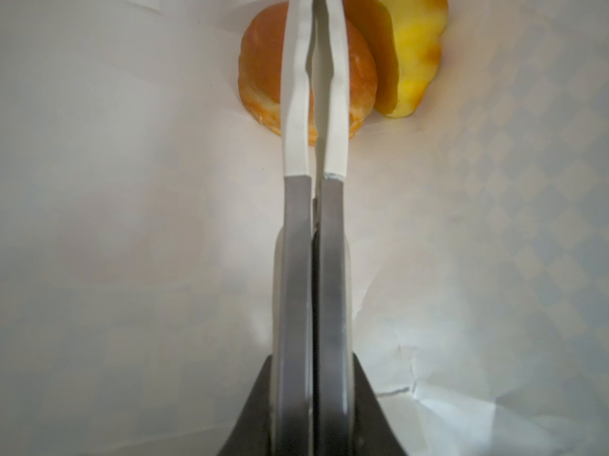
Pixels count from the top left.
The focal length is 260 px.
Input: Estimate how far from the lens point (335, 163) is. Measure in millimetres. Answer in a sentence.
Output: From the lens, point (335, 163) is about 75 millimeters away.
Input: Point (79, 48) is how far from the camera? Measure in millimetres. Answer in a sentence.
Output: Seen from the camera, point (79, 48) lies at a depth of 162 millimeters.
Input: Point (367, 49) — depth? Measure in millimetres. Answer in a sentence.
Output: The depth of point (367, 49) is 163 millimeters.
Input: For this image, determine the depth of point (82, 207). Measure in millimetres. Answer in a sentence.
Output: From the lens, point (82, 207) is about 167 millimeters away.
